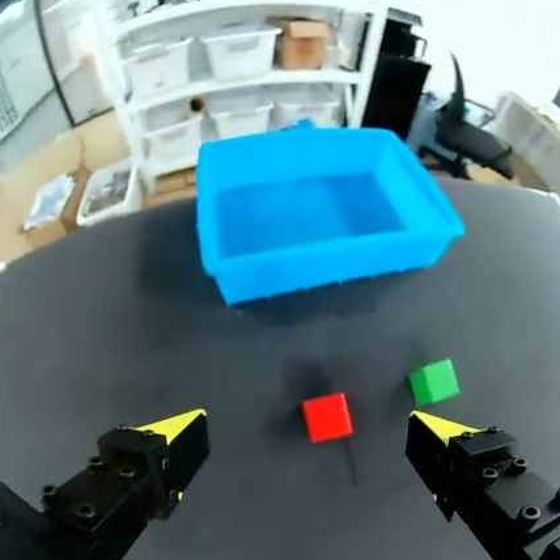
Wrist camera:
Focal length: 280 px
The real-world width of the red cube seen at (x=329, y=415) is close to thirty-three millimetres.
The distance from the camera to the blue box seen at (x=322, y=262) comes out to two hundred seventeen millimetres.
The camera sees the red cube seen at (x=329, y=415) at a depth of one hundred eighty-eight millimetres.
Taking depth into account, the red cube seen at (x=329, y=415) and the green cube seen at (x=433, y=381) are ninety-one millimetres apart.
